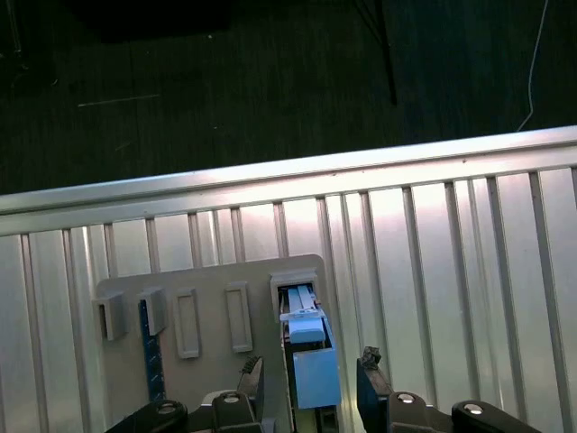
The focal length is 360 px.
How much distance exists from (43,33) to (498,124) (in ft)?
4.996

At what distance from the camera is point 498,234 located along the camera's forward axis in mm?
327

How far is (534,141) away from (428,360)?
0.224 metres

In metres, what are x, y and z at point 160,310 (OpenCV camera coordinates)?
(-0.110, 0.078, 0.309)

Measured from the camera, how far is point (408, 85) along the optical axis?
3.811 ft

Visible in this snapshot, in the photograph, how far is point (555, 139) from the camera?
0.327 metres

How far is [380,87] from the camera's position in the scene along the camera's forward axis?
1.158 meters

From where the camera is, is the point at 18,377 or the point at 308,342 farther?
the point at 18,377

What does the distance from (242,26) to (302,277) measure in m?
1.118

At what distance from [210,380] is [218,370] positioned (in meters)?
0.012

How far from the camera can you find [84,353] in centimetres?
32.4

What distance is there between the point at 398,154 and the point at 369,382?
24.1 centimetres

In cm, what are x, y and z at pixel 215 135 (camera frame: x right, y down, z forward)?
(-23.3, -27.6, 115.1)

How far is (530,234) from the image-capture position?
0.326 m

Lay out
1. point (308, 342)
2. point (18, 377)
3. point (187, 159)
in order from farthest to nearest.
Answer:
point (187, 159) > point (18, 377) > point (308, 342)

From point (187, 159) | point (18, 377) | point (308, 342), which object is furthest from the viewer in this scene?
point (187, 159)

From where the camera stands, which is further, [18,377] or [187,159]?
[187,159]

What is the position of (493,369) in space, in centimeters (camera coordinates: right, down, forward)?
(18.9, 13.5, 32.3)

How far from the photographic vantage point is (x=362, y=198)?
0.330 meters

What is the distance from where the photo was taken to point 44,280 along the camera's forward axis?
0.326 meters

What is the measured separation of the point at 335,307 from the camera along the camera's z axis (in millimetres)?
326

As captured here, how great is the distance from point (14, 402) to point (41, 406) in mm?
25
